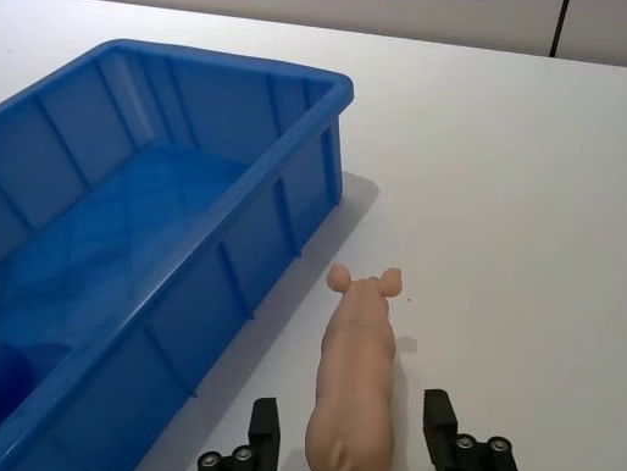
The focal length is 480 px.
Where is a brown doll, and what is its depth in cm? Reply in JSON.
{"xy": [348, 431], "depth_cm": 15.1}
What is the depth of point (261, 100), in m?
0.280
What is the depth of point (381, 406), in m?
0.159
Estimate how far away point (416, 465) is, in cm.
19.1
